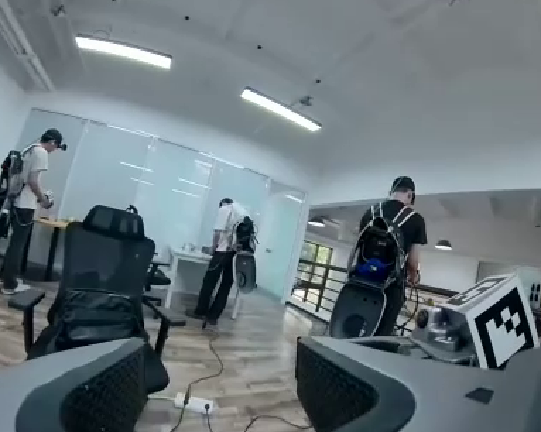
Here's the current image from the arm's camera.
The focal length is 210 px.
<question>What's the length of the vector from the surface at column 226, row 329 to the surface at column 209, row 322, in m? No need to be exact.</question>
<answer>roughly 0.2m</answer>
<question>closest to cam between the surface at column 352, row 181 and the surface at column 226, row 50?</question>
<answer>the surface at column 226, row 50</answer>
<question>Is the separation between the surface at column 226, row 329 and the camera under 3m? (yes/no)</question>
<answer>yes</answer>
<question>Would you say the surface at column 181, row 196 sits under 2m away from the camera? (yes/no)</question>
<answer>no</answer>
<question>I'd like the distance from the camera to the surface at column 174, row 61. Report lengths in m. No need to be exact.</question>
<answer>roughly 2.8m</answer>
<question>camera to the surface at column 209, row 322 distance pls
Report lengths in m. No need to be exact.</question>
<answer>roughly 2.2m</answer>
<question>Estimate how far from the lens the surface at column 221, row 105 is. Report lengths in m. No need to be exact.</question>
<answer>roughly 3.6m</answer>
